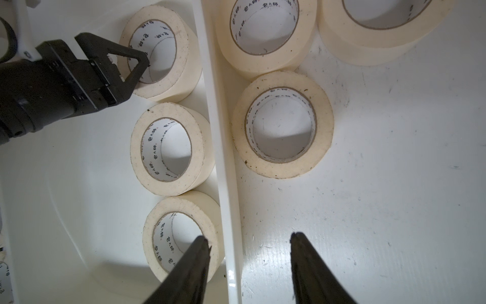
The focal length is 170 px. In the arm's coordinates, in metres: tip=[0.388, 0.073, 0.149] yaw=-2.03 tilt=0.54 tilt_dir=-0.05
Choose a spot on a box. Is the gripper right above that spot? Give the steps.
Box: at (232, 228)
Where the gripper would land: (270, 192)
Error right in the image: about -0.025 m
Error up in the image: about -0.013 m
Image right, in the arm's axes = (cos(yaw), sin(yaw)) = (cos(-2.03), sin(-2.03)) = (-0.443, -0.896)
Image up, in the arm's axes = (-sin(yaw), cos(yaw)) = (0.896, -0.443)
Move = error right * image right + error up * image up = -0.025 * (-0.443, -0.896) + (-0.013) * (0.896, -0.443) = (-0.001, 0.028) m
New position = tip + move = (0.388, 0.073) + (-0.001, 0.028) = (0.387, 0.101) m
Distance to move = sqrt((-0.001)^2 + 0.028^2) = 0.028 m
Lined up (within 0.02 m)? 0.028 >= 0.02, so no
